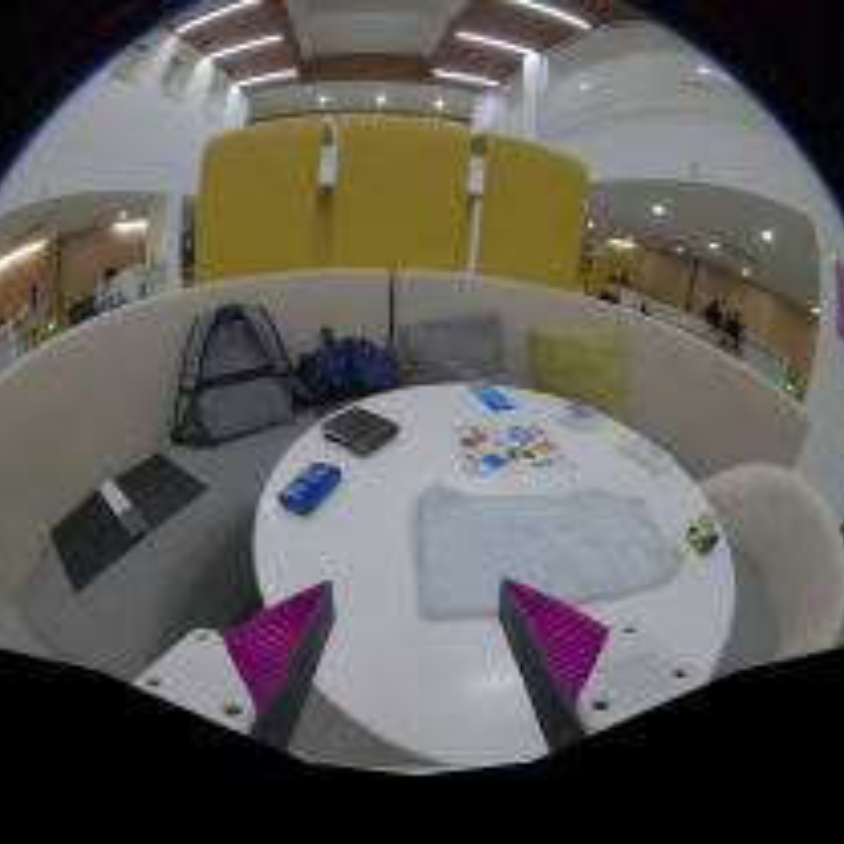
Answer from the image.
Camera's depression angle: 28°
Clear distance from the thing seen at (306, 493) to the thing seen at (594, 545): 12.8 cm
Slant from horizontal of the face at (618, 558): 2°
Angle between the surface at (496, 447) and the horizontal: 2°
